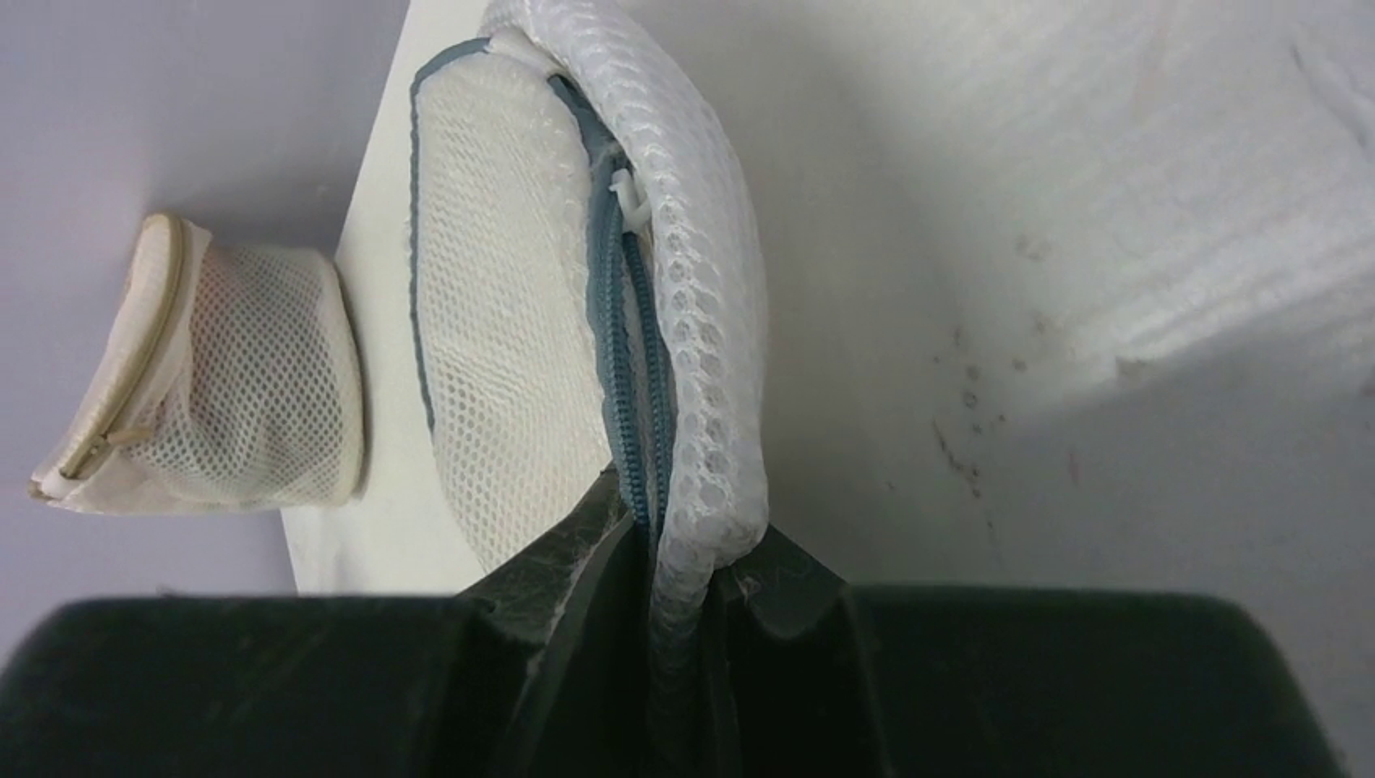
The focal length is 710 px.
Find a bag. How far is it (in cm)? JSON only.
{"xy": [216, 428], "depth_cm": 35.6}
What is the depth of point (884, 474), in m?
0.124
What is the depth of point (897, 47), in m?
0.112
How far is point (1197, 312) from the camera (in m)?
0.085
